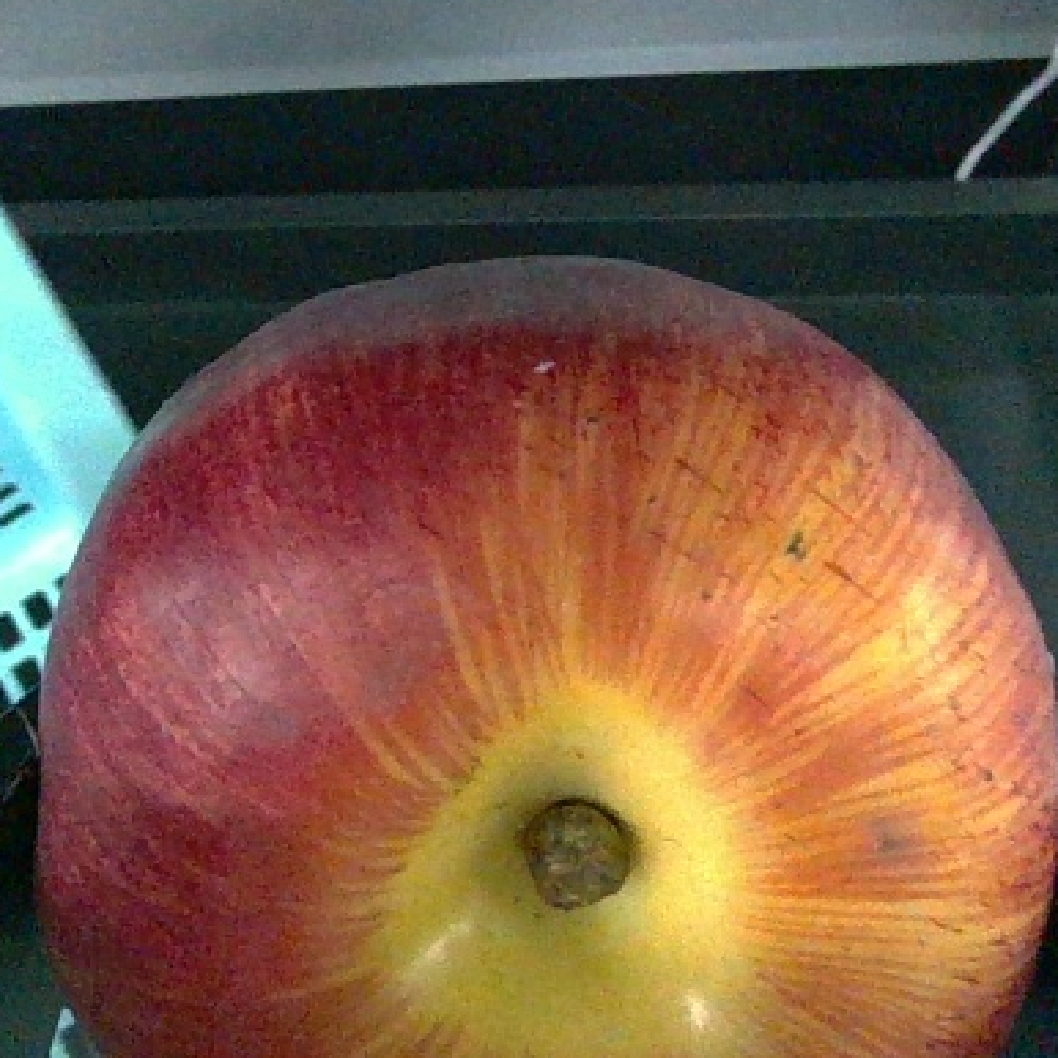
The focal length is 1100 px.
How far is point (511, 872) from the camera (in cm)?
6.6
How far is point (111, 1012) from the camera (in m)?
0.07
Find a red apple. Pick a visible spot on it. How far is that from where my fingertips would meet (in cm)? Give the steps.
Where the fingertips would meet: at (511, 699), depth ≈ 10.0 cm
Red apple: at (549, 692), depth ≈ 6.2 cm
Ahead = object depth - fingertip depth = 6.2 - 10.0 = -3.8 cm
Right of the fingertips ≈ -0.1 cm
Down from the fingertips ≈ -0.9 cm
Straight-line distance = sqrt(ahead^2 + right^2 + down^2) = sqrt((-3.8)^2 + (-0.1)^2 + (-0.9)^2) = 3.9 cm
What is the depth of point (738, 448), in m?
0.06
